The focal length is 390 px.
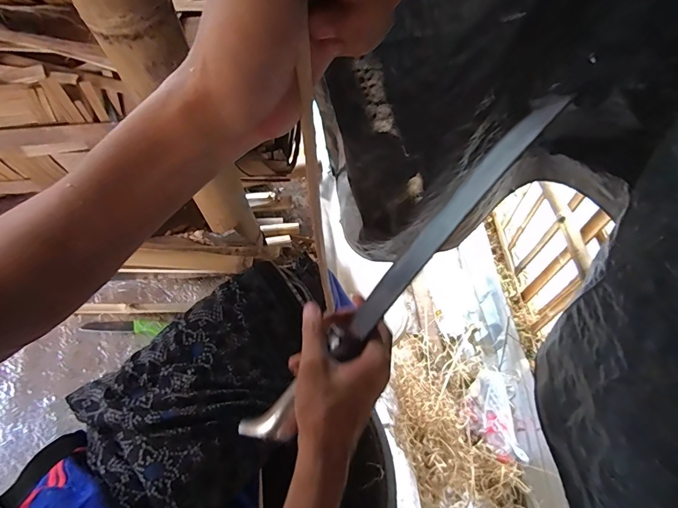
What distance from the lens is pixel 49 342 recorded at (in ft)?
2.056

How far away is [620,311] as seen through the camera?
0.482m

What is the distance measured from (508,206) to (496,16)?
3.714 ft

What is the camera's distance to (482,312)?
1219 mm

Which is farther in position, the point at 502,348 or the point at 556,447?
the point at 502,348

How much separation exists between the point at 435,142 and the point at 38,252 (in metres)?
0.563

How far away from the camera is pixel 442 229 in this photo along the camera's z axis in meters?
0.340

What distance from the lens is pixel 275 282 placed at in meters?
0.578

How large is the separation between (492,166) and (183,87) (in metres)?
0.275

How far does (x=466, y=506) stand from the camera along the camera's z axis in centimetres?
96.6

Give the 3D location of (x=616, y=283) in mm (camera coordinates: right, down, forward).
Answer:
(346, 37, 486)

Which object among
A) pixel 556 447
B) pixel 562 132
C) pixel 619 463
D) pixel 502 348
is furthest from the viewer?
pixel 502 348

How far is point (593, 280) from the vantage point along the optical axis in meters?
0.530

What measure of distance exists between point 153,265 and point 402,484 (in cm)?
75.9

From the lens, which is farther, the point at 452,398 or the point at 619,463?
the point at 452,398

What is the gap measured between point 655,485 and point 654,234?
11.99 inches

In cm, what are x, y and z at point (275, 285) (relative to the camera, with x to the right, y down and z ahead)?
(-9.3, 4.6, 57.5)

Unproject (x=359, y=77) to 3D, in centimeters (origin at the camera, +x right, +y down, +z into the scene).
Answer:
(3.3, -28.6, 63.2)

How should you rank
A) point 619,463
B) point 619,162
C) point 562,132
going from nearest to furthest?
point 619,463 → point 619,162 → point 562,132

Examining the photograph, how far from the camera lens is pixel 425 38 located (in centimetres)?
52.1

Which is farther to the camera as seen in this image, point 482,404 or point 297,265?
point 482,404

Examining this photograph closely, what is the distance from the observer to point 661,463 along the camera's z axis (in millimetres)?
456

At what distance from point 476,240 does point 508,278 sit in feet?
0.567
